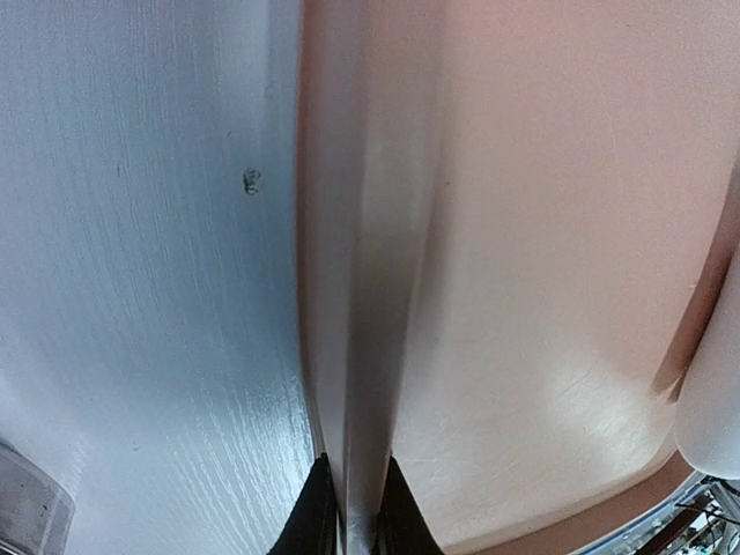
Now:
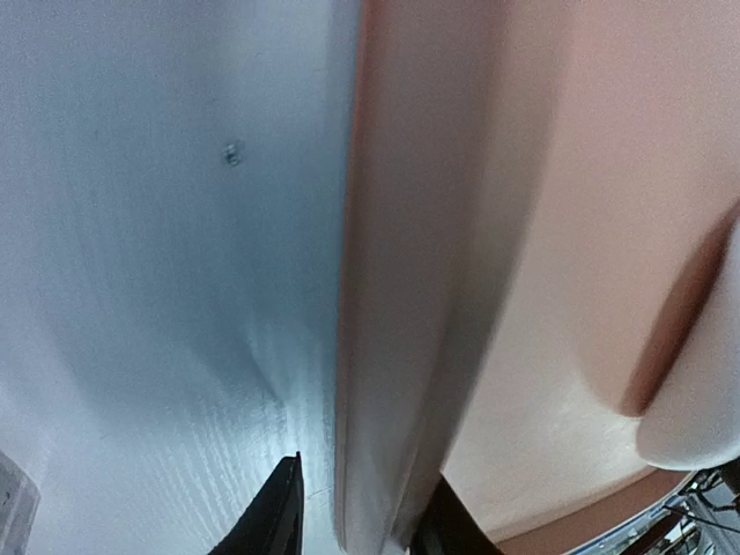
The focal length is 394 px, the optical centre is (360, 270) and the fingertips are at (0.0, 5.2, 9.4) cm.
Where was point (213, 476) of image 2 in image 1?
[243, 482]
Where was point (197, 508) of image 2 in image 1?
[228, 512]
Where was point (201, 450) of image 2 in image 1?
[231, 457]
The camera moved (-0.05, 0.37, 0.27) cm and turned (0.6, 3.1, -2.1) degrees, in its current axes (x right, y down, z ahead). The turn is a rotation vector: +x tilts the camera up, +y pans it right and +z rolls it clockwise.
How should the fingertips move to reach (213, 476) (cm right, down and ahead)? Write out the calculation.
Match in image 1: (243, 482)
Lens distortion: too large to triangulate
Depth ≈ 10.6 cm
Right of the camera ≈ -4.6 cm
Down from the camera ≈ 6.5 cm
Offset = (right, down, depth) - fingertips = (-4.6, 6.5, 10.6) - (0.0, 5.2, 9.4) = (-4.6, 1.3, 1.2) cm
If I closed now, would that point be between the fingertips? maybe
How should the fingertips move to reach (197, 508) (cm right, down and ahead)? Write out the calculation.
Match in image 1: (228, 512)
Lens distortion: too large to triangulate
Depth ≈ 11.5 cm
Right of the camera ≈ -5.8 cm
Down from the camera ≈ 8.5 cm
Offset = (right, down, depth) - fingertips = (-5.8, 8.5, 11.5) - (0.0, 5.2, 9.4) = (-5.8, 3.3, 2.1) cm
If I closed now, would that point be between the fingertips? no
